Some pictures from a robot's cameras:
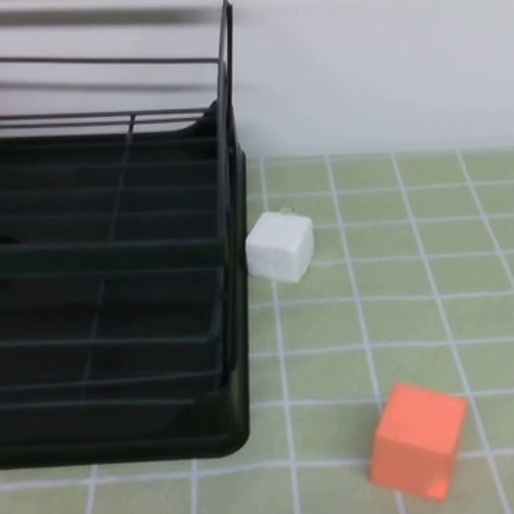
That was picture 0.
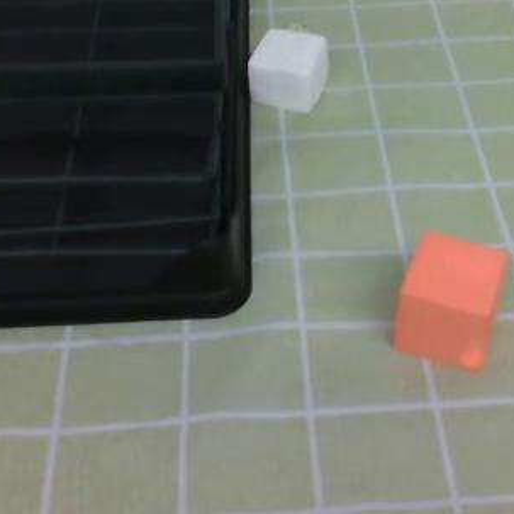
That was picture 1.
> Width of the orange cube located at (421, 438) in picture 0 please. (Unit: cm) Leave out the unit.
3.6
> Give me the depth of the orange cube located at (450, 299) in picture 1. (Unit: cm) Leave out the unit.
38.5
